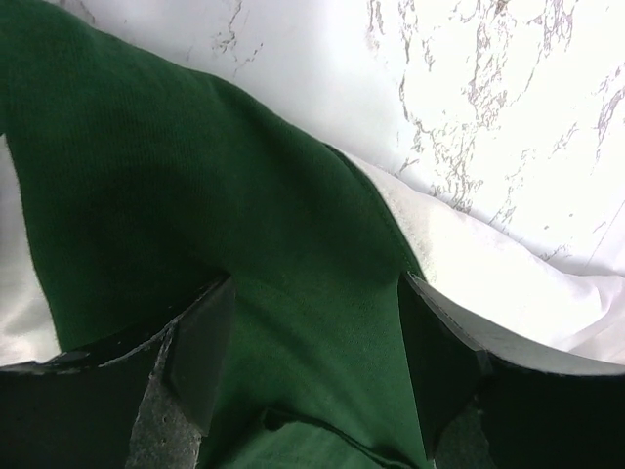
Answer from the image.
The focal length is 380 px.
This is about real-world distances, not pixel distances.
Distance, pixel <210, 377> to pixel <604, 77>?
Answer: Around 0.243 metres, point to point.
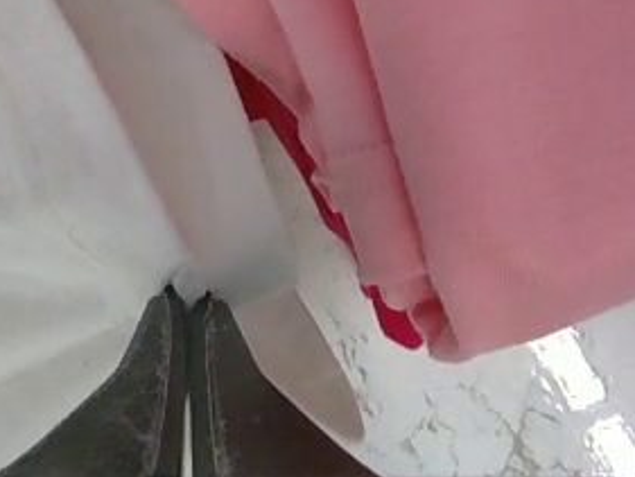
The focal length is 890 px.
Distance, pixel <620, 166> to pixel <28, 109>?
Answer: Around 0.130 metres, point to point.
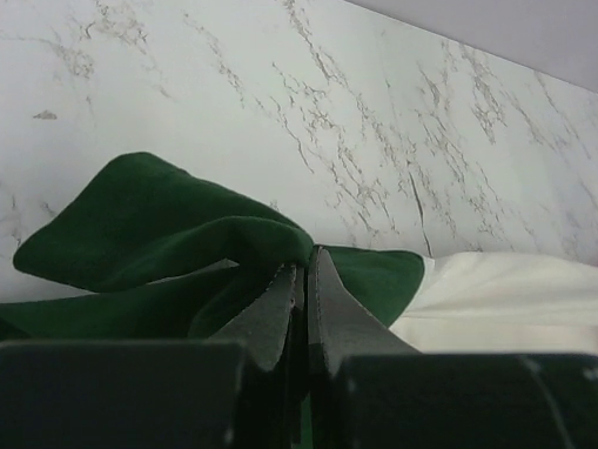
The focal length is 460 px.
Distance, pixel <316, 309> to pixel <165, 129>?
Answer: Around 0.242 metres, point to point.
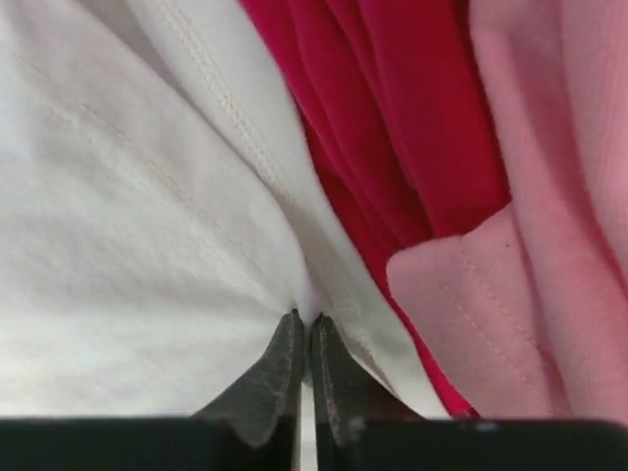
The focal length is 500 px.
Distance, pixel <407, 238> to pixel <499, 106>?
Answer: Around 0.040 metres, point to point.
